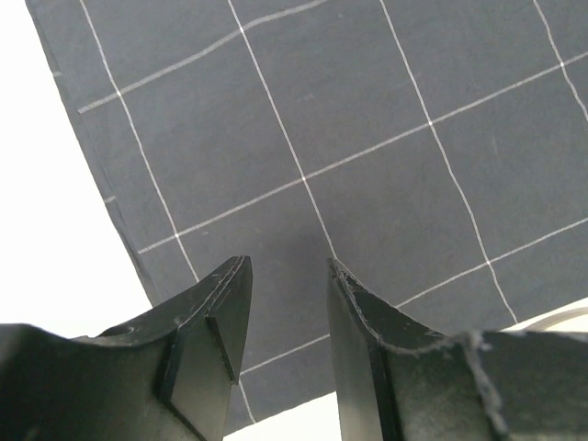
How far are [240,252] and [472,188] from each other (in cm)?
14.8

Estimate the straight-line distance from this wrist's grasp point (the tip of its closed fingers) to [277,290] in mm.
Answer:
79

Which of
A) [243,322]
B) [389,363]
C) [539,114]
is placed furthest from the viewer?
[539,114]

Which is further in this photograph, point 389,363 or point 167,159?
point 167,159

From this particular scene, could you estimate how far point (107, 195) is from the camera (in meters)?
0.23

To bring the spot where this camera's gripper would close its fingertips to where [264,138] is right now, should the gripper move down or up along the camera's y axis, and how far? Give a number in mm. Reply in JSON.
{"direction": "up", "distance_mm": 69}

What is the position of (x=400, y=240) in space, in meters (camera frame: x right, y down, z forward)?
(0.065, 0.010, 0.222)

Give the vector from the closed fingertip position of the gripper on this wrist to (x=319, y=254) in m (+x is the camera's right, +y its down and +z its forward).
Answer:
(0.020, 0.003, 0.073)

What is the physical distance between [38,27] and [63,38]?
0.02 m

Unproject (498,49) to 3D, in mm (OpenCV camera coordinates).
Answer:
(124, -106, 217)

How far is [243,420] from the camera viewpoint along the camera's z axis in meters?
0.23

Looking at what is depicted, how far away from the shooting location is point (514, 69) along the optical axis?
0.22m

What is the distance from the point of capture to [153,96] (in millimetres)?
225

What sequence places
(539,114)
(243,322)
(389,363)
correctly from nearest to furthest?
(389,363) < (243,322) < (539,114)

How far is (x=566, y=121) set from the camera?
0.711 feet

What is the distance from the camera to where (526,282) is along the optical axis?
22.1 centimetres

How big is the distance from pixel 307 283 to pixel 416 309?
70 millimetres

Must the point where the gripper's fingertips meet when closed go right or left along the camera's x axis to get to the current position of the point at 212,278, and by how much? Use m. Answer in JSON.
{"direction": "left", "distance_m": 0.021}

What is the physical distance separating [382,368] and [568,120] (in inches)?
9.57

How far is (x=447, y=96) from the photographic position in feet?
0.72

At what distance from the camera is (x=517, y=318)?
221mm

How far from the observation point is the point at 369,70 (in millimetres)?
220

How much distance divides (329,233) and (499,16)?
16.8cm

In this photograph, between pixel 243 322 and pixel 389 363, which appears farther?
pixel 243 322

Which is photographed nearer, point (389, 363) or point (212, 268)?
point (389, 363)

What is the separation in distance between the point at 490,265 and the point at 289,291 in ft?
0.41

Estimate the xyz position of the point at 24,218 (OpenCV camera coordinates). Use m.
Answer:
(-0.176, -0.004, 0.235)
